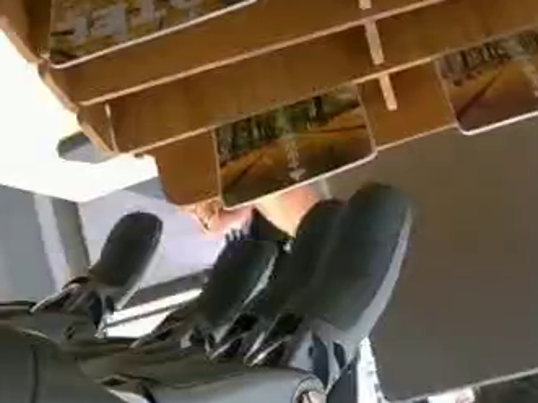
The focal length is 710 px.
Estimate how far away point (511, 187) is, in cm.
37.1
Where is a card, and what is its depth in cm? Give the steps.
Position in the image: (301, 140)
Edges: (218, 169), (368, 121)
Size in pixels = sqrt((368 - 218)^2 + (169 - 121)^2) = 157 px
Real size ≈ 5.5 cm
Depth = focal length * real size / size in pixels = 710 * 5.5 / 157 = 24.9 cm
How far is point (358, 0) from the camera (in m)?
0.222
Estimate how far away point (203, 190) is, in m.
0.277
